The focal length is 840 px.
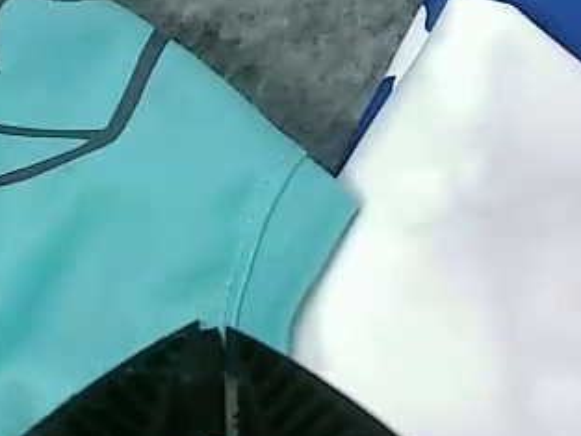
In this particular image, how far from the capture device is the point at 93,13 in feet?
0.721

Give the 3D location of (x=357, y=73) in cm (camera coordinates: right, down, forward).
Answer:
(1.9, -4.1, 24.2)

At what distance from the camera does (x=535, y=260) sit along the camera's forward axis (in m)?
0.225

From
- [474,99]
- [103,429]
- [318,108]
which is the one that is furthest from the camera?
[318,108]

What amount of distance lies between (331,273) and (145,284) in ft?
0.158

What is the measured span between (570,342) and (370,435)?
0.140 meters

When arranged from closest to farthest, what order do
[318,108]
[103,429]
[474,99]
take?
[103,429], [474,99], [318,108]

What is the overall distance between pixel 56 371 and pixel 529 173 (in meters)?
0.135

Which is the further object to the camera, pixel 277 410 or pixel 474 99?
pixel 474 99

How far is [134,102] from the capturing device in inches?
8.76

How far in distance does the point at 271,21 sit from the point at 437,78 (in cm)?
5.1

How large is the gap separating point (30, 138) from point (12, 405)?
0.072 metres

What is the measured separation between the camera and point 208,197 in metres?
0.217

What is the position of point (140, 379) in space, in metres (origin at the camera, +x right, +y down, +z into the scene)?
(-0.022, 0.023, 0.121)

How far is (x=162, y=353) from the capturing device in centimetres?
12.9

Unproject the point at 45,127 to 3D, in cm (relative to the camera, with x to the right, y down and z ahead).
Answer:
(-6.6, -2.4, 22.5)

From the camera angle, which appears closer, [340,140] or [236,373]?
[236,373]

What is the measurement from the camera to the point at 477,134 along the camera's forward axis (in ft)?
0.700

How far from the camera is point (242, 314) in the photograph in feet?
0.696

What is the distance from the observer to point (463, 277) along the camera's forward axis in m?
0.217

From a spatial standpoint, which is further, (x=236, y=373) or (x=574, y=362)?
(x=574, y=362)

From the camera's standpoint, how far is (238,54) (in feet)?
0.773

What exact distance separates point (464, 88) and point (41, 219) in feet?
0.377
